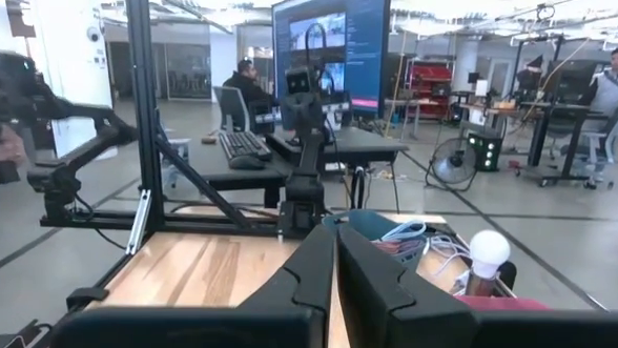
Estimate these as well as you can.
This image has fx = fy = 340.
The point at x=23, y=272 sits 6.5ft from the camera.
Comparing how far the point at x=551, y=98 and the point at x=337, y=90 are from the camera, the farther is the point at x=551, y=98.
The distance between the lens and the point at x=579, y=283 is 7.7ft.
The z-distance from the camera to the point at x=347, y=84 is 3.8ft.
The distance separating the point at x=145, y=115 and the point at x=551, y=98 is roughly 16.8ft.
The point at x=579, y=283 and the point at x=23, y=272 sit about 11.7ft from each other.
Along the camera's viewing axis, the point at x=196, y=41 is 15.5ft out.
